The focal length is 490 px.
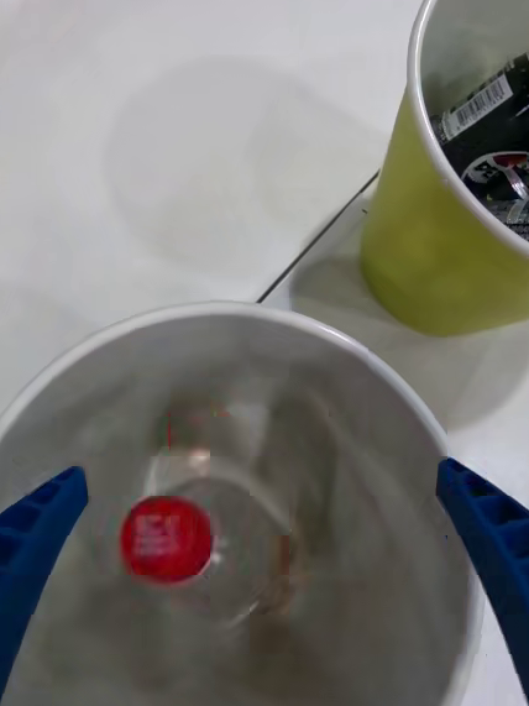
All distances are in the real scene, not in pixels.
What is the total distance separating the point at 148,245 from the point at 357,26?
318 millimetres

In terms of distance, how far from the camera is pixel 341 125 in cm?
47.1

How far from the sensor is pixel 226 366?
266 millimetres

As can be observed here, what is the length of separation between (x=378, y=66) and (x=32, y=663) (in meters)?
0.554

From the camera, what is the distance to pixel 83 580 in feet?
0.943

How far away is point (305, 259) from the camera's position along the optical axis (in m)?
0.446

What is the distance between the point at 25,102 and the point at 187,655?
50.3 cm

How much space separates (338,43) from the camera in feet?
1.599

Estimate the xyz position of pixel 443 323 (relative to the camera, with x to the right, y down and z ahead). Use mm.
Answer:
(143, -24, 385)

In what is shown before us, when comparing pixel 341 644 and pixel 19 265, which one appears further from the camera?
pixel 19 265

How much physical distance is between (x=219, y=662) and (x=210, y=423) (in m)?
0.150

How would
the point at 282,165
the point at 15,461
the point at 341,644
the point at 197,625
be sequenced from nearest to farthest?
1. the point at 15,461
2. the point at 341,644
3. the point at 197,625
4. the point at 282,165

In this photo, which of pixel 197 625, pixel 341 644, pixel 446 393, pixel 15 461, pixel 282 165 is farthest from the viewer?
pixel 282 165

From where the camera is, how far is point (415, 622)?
21.7 centimetres

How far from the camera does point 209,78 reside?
47.7cm

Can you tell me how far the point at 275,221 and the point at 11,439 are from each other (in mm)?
320

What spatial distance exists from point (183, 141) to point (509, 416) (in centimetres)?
39.5

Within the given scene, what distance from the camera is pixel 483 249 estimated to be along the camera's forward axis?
230mm

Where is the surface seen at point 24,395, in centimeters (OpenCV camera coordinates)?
(-9.5, 1.7, 19.3)

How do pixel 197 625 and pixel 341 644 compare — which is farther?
pixel 197 625

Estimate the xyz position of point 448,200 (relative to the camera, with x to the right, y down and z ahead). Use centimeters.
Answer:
(8.6, -7.2, 22.5)

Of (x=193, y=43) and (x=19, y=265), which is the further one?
(x=193, y=43)

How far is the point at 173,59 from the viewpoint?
0.481m
